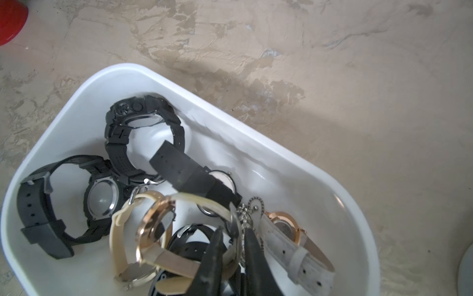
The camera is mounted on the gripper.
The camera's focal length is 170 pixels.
Taken left-right from the claw, the beige watch at x=133, y=274 is located 88 millimeters left.
Along the tool axis, the beige watch at x=133, y=274 sits beyond the tool tip by 19 millimeters.
In the wrist camera image, pointing straight at the beige watch at x=133, y=274 requires the gripper to move down.
